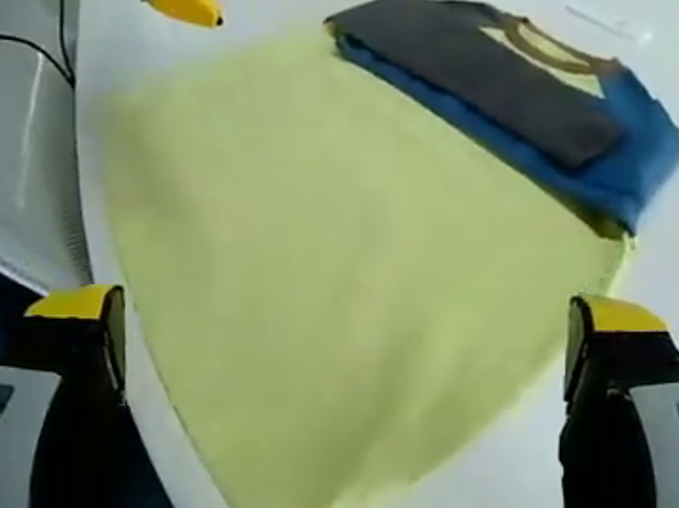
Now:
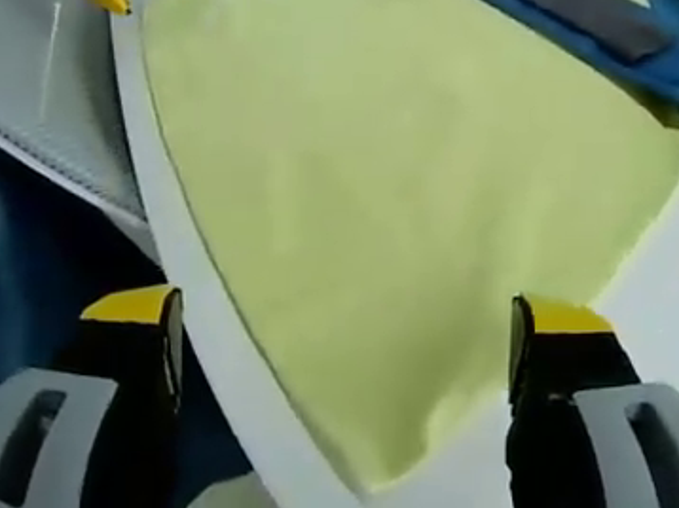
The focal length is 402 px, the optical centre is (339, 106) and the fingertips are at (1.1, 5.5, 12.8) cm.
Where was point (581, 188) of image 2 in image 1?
[495, 313]
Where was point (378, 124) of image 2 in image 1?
[305, 246]
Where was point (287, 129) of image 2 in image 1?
[223, 247]
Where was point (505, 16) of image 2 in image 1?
[445, 123]
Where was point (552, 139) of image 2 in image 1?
[473, 263]
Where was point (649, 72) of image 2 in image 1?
[589, 181]
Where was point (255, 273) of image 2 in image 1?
[190, 379]
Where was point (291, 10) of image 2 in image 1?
[237, 118]
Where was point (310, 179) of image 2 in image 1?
[240, 296]
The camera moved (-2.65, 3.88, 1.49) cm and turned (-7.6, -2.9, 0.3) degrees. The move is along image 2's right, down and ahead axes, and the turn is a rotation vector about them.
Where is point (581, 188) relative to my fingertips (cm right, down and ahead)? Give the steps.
Same point in image 1: (495, 313)
Lens distortion: too large to triangulate
Depth by eye ≈ 15.7 cm
Right of the camera ≈ 11.0 cm
Down from the camera ≈ 3.7 cm
Offset = (right, down, depth) - fingertips = (11.0, 3.7, 15.7) - (1.1, 5.5, 12.8) = (9.9, -1.8, 2.9) cm
Between the fingers? no
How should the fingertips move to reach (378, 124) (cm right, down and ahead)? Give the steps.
Same point in image 1: (305, 246)
Lens distortion: too large to triangulate
Depth by eye ≈ 19.7 cm
Right of the camera = (x - centre x) * depth / focal length = (378 - 339) * 19.7 / 402 = 1.9 cm
Down from the camera = (y - centre y) * depth / focal length = (124 - 106) * 19.7 / 402 = 0.9 cm
Offset = (right, down, depth) - fingertips = (1.9, 0.9, 19.7) - (1.1, 5.5, 12.8) = (0.8, -4.6, 6.9) cm
Between the fingers? no
